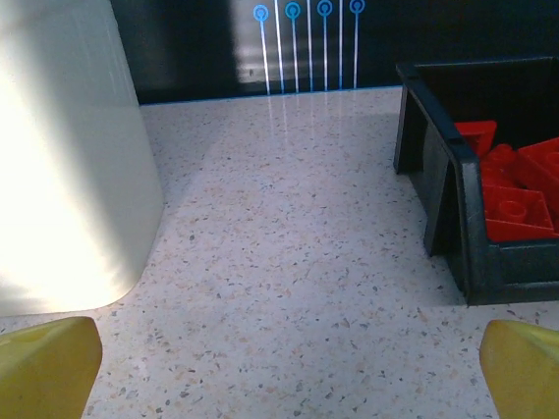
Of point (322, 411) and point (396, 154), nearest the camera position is point (322, 411).
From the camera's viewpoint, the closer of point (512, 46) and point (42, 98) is point (42, 98).
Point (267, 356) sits 191 mm from the camera.
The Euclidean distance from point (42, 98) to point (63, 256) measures 81 mm.
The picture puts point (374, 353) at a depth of 188 mm.
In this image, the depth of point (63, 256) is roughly 196 mm.
